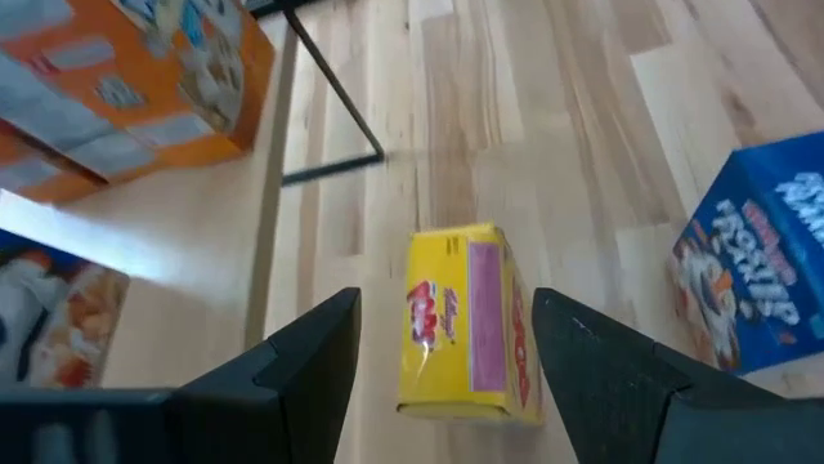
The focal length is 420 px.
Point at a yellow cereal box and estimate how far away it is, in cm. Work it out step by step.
Position in the image: (470, 367)
Endpoints: (469, 418), (481, 225)
Size in pixels = √((481 − 469)² + (418 − 225)²) = 193 px
Physical size ≈ 7.2 cm
Distance from the camera = focal length × physical size / size in pixels = 420 × 7.2 / 193 = 15.7 cm
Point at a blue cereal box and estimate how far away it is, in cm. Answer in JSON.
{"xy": [748, 251], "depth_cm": 15.8}
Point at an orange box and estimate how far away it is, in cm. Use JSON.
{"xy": [135, 75], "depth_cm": 14.9}
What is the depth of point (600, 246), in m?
0.271
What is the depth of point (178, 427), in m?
0.037
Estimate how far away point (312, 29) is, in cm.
47.1
